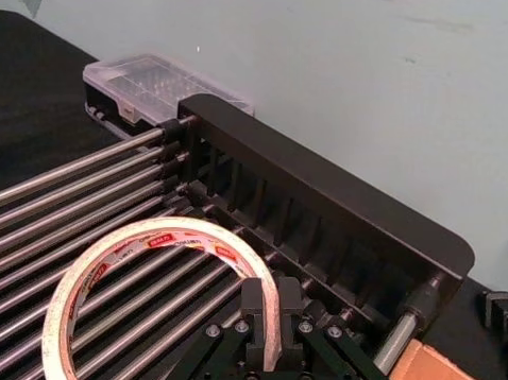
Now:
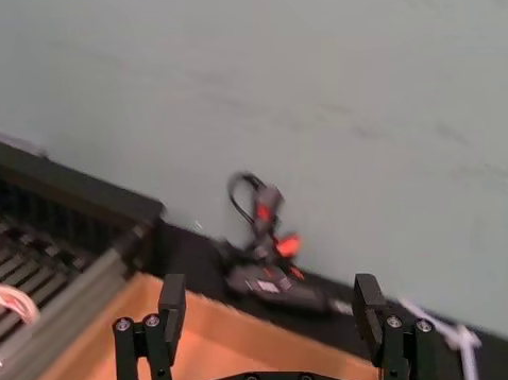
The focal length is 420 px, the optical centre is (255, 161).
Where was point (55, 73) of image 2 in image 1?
[294, 14]
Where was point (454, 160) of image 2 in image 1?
out of view
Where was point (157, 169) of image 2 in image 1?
[413, 166]
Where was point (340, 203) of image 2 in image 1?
out of view
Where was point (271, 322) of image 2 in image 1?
out of view
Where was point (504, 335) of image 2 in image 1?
out of view
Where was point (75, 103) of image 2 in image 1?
[312, 57]
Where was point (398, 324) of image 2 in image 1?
on the gripper
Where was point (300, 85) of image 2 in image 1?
out of view
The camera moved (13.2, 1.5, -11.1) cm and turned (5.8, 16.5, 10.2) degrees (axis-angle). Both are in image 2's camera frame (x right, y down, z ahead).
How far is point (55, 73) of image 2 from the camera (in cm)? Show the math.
In image 1: (294, 14)
Lens distortion: small
Corrected for the turn = (294, 14) rotated by (-5.8, -16.5, -10.2) degrees = (150, 64)
Disparity in x = 150 − 55 = 95 px
Pixels from centre = 150 − 255 = -105 px
Depth = (focal length × move right − pixels from centre × move ahead) ÷ disparity = (420 × 13.2 − (-105) × (-11.1)) ÷ 95 = (5544 − 1165.5) ÷ 95 = 4378.5 ÷ 95 = 46.1 cm
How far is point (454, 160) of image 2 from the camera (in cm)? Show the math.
In image 1: out of view, so can't triangulate
Depth by eye ≈ 33.2 cm
